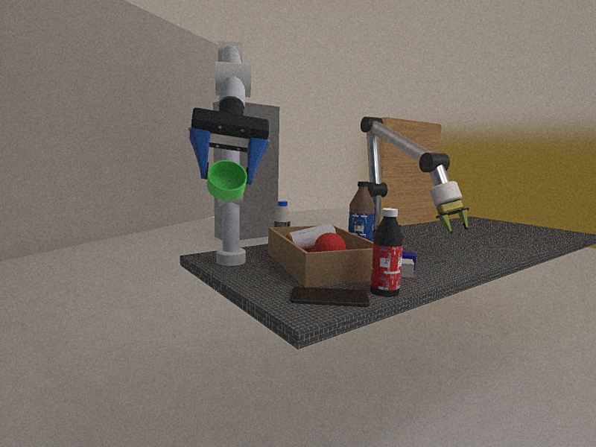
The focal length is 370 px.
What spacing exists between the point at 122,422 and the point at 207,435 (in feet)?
1.002

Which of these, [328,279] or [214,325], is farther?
[214,325]

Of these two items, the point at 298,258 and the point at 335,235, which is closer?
the point at 298,258

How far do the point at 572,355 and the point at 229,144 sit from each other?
6.616 ft

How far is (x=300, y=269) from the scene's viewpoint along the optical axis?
0.806 metres

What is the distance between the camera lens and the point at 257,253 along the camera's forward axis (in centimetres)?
105.2

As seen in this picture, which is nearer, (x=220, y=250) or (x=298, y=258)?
(x=298, y=258)

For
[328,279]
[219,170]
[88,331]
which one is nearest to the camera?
[219,170]

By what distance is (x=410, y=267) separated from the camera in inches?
33.99

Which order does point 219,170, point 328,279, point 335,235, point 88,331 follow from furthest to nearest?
point 88,331, point 335,235, point 328,279, point 219,170

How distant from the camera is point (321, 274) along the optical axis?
2.601ft

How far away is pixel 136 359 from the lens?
5.394ft

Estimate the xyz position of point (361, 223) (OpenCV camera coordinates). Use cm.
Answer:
(17.5, 0.1, 100.9)

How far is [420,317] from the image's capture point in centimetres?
216.4

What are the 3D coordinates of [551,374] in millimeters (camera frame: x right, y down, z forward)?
(1114, 662, 1613)

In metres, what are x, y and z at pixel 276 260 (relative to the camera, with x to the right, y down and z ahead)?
(-0.057, 0.098, 0.981)

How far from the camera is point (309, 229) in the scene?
99.9 centimetres

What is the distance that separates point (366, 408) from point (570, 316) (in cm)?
165.5

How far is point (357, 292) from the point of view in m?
0.741

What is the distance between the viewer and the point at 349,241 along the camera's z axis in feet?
3.272

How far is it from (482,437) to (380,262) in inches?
36.43

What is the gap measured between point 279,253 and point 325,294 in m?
0.258

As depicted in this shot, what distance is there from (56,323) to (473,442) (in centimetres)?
202.7
